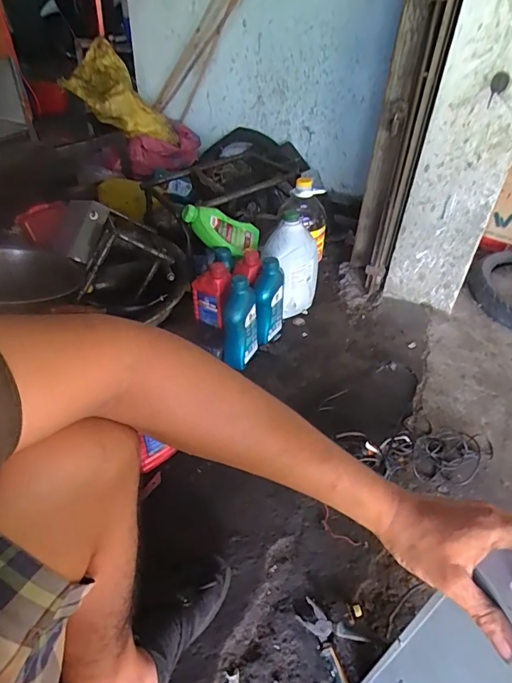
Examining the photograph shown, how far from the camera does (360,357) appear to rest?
3.797 ft

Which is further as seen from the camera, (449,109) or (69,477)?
(449,109)

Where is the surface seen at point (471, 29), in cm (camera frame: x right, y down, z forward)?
(46.4, -67.0, 92.0)

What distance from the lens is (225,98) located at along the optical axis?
183.0 centimetres

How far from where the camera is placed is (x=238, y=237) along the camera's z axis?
120.3cm

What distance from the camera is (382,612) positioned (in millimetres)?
701

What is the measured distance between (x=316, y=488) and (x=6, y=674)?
0.248 meters

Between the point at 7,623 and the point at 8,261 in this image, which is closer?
the point at 7,623

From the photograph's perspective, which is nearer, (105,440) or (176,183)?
(105,440)

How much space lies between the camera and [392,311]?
1.323 metres

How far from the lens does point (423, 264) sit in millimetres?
1273

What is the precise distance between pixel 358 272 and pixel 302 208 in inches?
13.36

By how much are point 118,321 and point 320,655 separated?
2.084 feet

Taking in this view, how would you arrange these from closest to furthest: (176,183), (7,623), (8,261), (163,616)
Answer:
(7,623)
(163,616)
(8,261)
(176,183)

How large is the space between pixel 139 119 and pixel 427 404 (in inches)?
56.10

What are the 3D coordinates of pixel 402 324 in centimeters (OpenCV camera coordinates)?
(43.3, -5.1, 126.3)

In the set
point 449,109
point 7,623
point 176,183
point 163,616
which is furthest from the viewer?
point 176,183

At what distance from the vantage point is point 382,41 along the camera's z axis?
5.073ft

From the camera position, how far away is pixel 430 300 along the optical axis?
132.1cm

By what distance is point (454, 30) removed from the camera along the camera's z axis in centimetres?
93.3

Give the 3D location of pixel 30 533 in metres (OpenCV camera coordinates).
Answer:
(-0.142, 0.121, 0.270)

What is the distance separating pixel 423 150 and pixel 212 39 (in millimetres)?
1004

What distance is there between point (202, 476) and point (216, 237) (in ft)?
2.049
